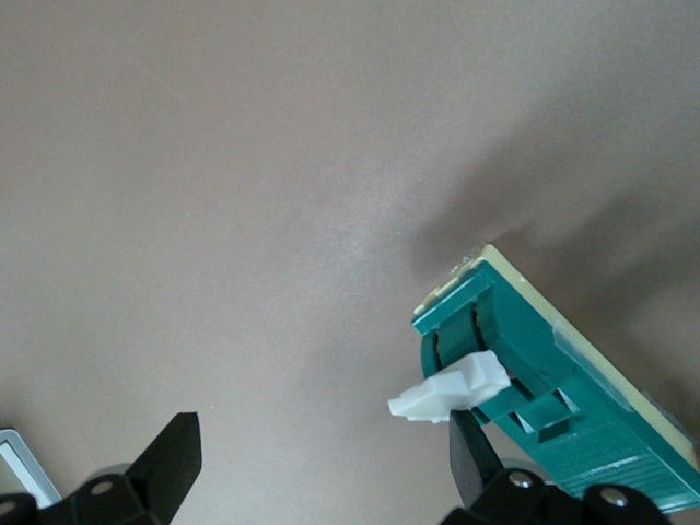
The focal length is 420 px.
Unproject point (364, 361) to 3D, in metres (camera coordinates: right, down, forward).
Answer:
(0.007, 0.056, 0.242)

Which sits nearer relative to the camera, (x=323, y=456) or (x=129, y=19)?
(x=129, y=19)

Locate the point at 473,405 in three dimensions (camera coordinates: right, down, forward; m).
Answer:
(0.043, 0.051, 0.152)

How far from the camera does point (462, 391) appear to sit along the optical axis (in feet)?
0.477

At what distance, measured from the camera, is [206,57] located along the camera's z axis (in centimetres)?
21.0

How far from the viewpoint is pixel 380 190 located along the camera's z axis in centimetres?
19.6

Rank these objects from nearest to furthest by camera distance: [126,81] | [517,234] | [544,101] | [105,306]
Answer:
[544,101] → [517,234] → [126,81] → [105,306]

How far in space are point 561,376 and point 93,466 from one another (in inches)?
22.88

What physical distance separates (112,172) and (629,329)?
0.998 feet

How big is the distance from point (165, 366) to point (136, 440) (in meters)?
0.145

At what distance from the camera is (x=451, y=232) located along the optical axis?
18.8cm

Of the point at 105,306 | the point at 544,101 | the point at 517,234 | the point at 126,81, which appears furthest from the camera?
the point at 105,306

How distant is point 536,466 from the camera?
212mm

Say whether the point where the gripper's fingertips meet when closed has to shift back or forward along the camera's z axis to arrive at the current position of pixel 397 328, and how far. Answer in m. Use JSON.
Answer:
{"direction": "forward", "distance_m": 0.058}

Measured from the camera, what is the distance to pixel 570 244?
6.58 inches

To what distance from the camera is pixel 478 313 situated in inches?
6.27

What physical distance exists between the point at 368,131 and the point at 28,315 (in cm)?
43.0

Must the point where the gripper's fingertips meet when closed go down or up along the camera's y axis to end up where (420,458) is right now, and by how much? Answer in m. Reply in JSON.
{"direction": "down", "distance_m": 0.057}

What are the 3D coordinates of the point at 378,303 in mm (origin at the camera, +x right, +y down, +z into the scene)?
(14, 20, 221)

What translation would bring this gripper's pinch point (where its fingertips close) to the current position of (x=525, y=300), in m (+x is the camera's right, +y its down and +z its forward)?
(0.079, -0.046, 0.003)

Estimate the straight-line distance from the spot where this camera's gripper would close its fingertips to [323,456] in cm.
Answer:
15.3

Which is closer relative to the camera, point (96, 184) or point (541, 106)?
point (541, 106)

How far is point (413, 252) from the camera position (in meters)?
0.200

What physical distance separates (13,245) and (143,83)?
0.258 meters

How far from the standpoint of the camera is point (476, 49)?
15.5cm

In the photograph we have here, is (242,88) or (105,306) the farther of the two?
(105,306)

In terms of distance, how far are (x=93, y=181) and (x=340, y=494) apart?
11.12 inches
